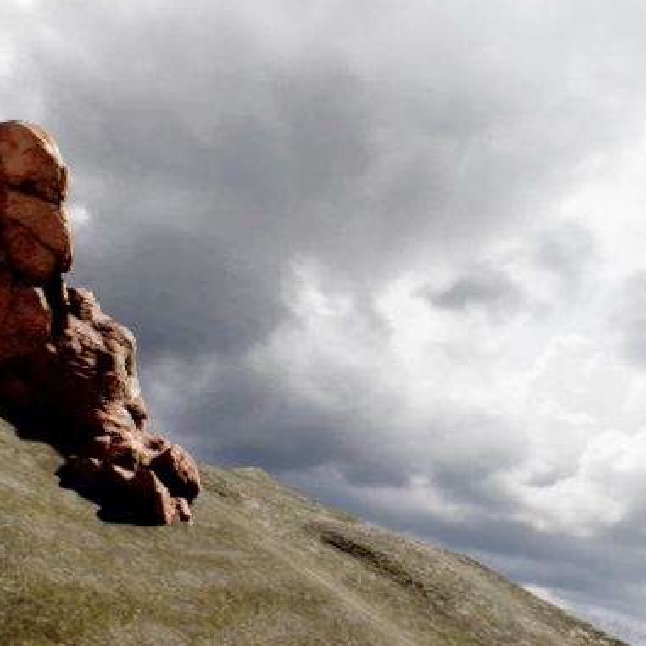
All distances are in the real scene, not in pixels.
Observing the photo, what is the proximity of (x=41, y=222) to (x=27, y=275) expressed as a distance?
61.0 inches

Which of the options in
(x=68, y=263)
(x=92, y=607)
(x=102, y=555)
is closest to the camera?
(x=92, y=607)

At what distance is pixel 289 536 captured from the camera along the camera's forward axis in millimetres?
33534

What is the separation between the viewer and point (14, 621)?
7163 mm

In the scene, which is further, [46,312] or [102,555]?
[46,312]

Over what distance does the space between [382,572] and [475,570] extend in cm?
2254

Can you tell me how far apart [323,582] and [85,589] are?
24.3 ft

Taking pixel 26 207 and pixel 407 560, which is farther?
pixel 407 560

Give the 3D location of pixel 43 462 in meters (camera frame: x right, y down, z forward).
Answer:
(-6.83, 3.48, 13.41)

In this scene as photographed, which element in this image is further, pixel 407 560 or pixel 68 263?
pixel 407 560

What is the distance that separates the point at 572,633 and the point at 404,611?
25085 millimetres

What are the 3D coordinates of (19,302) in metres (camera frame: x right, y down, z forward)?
(-8.38, -0.47, 15.54)

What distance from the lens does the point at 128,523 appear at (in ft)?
39.3

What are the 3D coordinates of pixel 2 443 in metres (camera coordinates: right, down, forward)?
(-7.53, 2.91, 12.96)

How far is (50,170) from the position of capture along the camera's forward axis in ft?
53.2

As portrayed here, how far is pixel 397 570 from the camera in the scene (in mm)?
32279

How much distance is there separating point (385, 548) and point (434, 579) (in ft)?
13.1

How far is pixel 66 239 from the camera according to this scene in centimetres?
1660

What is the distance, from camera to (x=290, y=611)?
431 inches

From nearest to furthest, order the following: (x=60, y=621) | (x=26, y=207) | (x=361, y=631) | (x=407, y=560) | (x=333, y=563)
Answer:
(x=60, y=621)
(x=361, y=631)
(x=26, y=207)
(x=333, y=563)
(x=407, y=560)

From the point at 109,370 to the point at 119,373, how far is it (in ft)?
1.03

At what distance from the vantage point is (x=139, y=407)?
18.2 metres

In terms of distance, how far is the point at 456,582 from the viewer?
33043 mm
